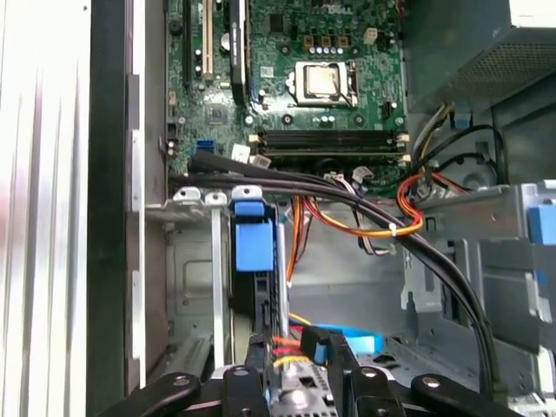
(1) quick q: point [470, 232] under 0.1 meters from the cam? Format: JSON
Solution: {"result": false}
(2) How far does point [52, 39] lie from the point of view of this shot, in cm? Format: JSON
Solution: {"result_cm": 36}
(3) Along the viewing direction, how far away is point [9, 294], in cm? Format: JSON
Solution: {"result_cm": 33}
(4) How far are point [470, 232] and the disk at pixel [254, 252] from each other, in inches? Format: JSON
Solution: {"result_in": 7}
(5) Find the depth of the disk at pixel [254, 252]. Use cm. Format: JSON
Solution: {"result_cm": 20}
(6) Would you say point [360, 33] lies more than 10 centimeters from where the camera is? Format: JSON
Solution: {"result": true}
